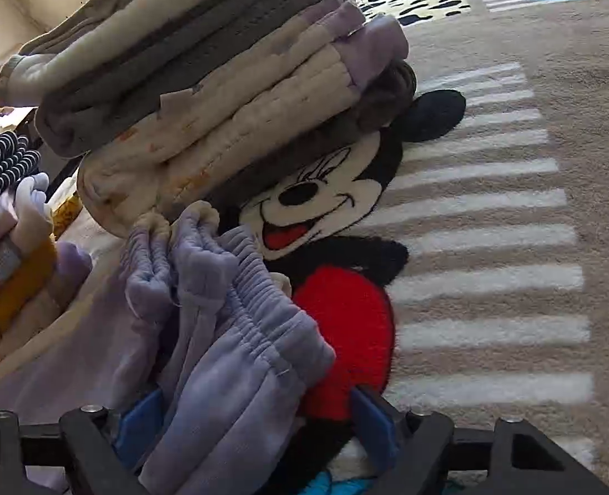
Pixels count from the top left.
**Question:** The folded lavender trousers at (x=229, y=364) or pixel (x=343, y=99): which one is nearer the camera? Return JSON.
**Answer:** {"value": "folded lavender trousers at (x=229, y=364)"}

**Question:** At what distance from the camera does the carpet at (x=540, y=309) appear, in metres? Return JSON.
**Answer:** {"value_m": 0.133}

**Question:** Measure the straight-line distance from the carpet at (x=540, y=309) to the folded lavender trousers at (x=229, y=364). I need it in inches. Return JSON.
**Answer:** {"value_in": 4.5}

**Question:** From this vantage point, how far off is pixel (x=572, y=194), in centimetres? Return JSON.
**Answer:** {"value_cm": 15.9}

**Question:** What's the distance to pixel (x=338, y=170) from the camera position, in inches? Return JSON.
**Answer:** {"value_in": 10.0}

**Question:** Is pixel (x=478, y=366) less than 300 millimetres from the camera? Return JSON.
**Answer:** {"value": true}

